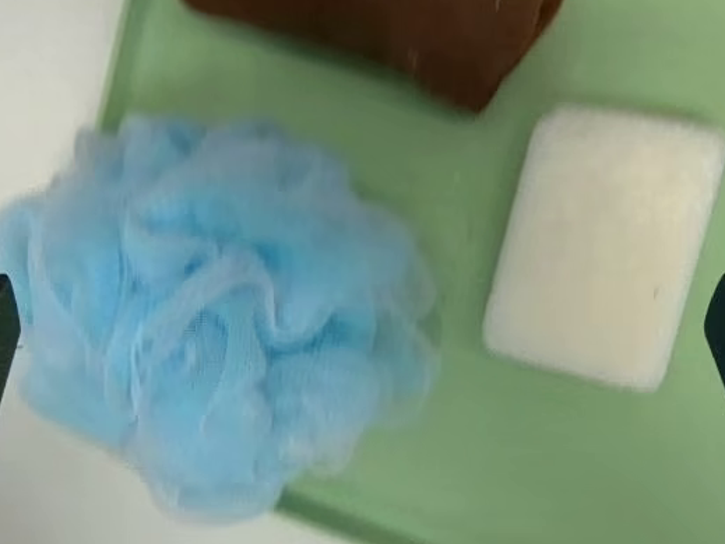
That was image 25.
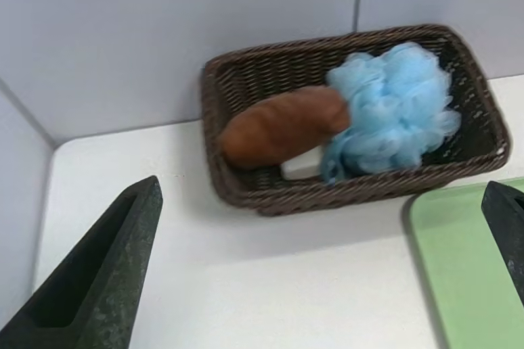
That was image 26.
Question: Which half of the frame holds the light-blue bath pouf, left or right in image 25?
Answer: left

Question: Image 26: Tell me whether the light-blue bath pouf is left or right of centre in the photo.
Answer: right

